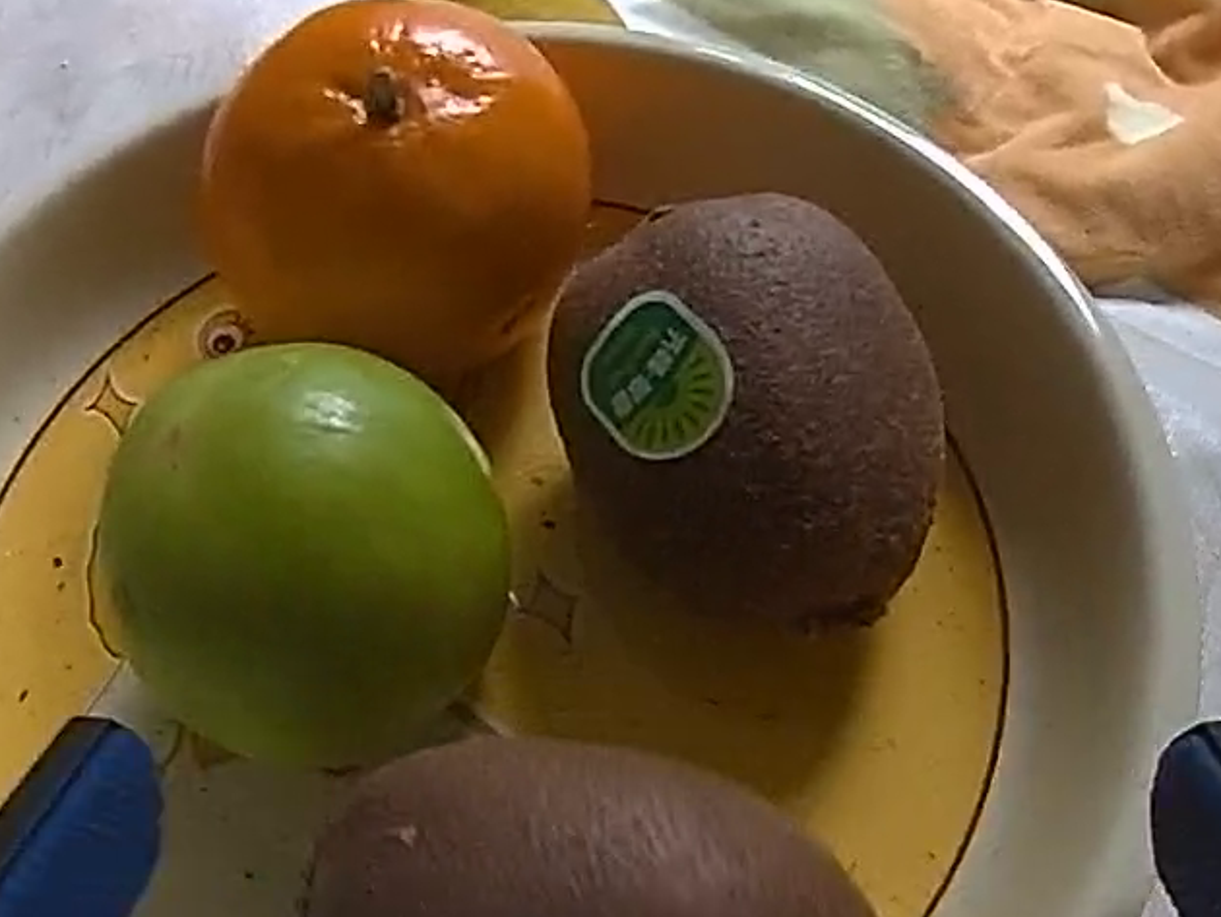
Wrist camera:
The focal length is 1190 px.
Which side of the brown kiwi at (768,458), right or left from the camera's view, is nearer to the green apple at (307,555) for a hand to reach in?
left
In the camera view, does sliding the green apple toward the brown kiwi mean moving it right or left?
right
